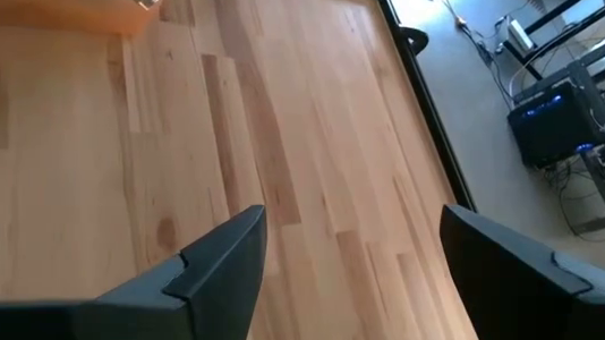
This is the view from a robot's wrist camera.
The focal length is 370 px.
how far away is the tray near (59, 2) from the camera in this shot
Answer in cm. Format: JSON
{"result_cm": 33.5}
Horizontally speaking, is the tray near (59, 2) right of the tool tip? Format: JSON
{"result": false}
